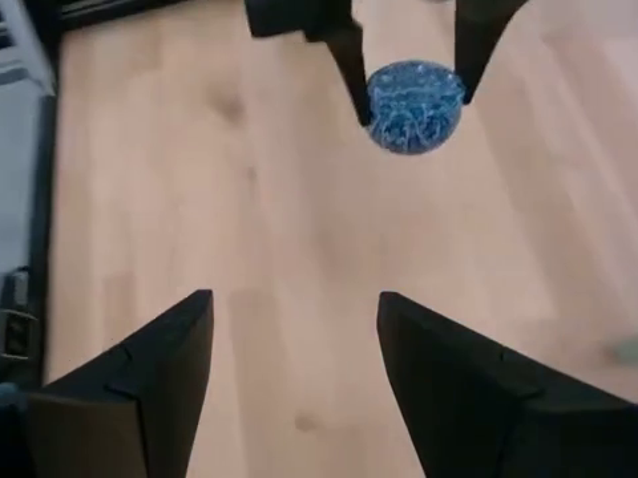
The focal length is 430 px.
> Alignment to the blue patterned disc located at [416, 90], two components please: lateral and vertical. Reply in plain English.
9.0 centimetres right and 4.7 centimetres up.
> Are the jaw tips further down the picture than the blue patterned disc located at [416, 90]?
Yes.
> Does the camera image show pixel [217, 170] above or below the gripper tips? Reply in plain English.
Pixel [217, 170] appears above the gripper tips in the camera image.
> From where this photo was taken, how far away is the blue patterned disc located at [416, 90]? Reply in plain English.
I'd say 27.6 centimetres.
